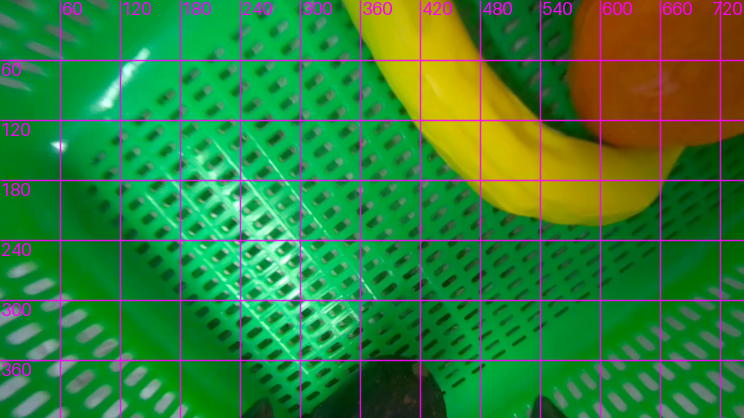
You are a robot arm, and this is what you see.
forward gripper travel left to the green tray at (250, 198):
2.3in.
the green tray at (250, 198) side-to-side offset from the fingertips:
2.3in to the left.
